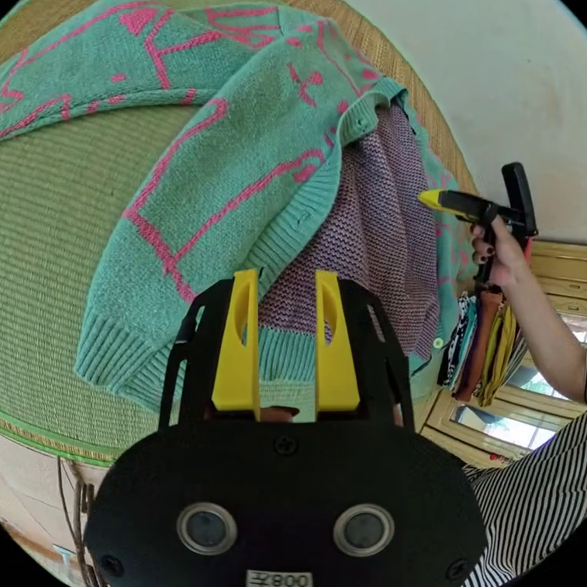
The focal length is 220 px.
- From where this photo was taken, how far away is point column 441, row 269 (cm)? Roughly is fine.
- approximately 39 centimetres
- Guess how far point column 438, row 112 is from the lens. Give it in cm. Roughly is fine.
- approximately 43 centimetres
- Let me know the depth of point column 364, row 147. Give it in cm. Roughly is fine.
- approximately 22 centimetres
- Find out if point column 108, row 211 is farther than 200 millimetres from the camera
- no
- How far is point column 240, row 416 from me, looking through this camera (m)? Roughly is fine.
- approximately 0.06 metres
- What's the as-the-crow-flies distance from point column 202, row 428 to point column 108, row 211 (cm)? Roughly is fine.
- approximately 17 centimetres
